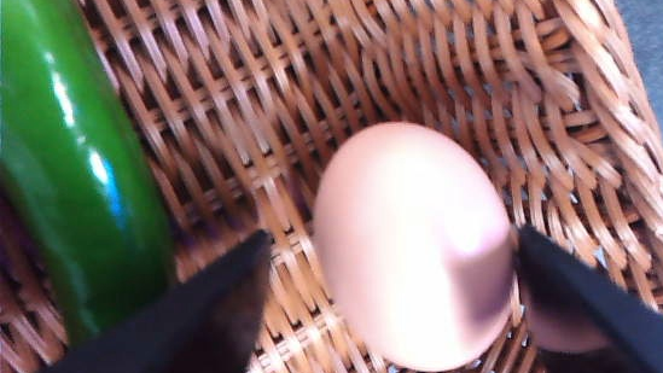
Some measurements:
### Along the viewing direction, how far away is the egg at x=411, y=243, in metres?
0.112 metres

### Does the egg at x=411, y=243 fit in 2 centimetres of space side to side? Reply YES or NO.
NO

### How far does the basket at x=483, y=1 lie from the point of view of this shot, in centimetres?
11.7 centimetres

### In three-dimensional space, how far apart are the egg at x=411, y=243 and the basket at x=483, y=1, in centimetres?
5.3 centimetres

